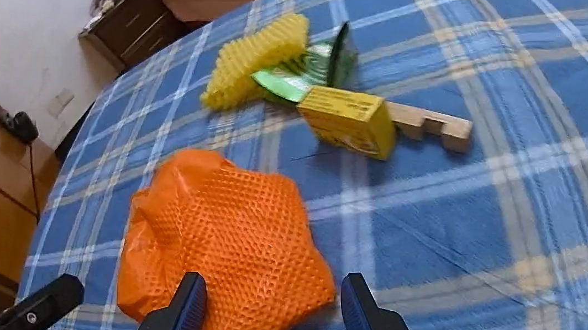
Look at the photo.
What depth does the camera see the yellow carton at? I need it in m. -> 0.139
From end to end, how long is the yellow carton? I need it in m. -> 0.046
how far away is the plaid cloth from the camera in this shot
I need it in m. -> 0.106
how far between the yellow carton at (353, 120) and the plaid cloth at (519, 219)
I need it in m. -> 0.080
